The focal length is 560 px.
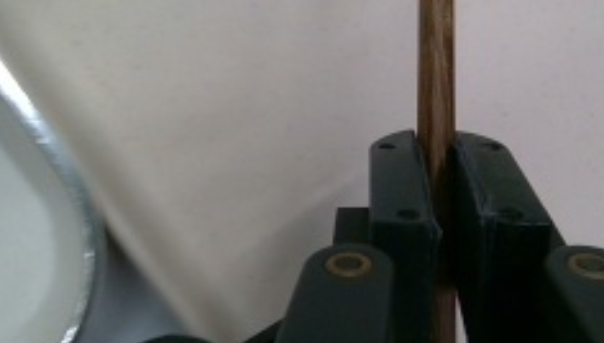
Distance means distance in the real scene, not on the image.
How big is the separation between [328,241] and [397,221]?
5.6 centimetres

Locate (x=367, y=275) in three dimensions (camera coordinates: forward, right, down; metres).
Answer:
(0.070, 0.009, 0.013)

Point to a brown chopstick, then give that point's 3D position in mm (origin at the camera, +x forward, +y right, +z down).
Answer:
[433,19], at (98, 24, -27)

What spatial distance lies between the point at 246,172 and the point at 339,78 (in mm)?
31

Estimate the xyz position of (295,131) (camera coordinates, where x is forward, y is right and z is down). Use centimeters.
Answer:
(12.8, -0.1, -0.9)

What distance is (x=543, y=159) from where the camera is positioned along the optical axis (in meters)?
0.147

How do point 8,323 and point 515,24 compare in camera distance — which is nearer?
point 8,323

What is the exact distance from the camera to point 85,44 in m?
0.117

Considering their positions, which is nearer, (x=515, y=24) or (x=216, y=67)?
(x=216, y=67)

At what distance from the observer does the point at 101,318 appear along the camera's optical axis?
12.0 centimetres

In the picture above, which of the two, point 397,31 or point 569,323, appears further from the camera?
point 397,31

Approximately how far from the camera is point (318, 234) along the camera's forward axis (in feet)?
0.425

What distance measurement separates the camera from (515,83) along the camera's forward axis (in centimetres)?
14.5

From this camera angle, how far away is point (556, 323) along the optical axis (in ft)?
0.214

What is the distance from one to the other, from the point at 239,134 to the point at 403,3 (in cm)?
5.2

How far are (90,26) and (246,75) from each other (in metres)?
0.032

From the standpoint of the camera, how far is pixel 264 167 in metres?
0.126

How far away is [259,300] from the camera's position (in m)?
0.125
